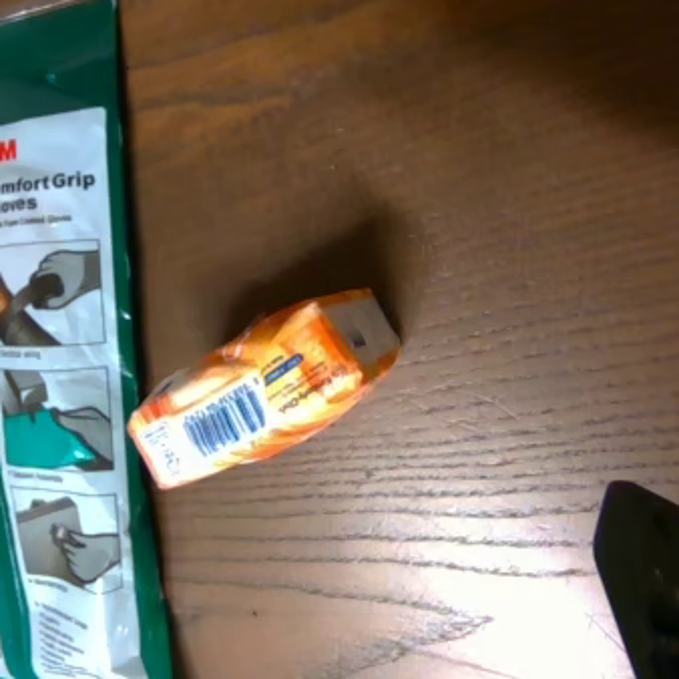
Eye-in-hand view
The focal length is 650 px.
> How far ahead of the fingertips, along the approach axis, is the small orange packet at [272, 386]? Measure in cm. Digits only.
7.7
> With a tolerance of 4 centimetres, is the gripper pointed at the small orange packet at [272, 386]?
Yes.
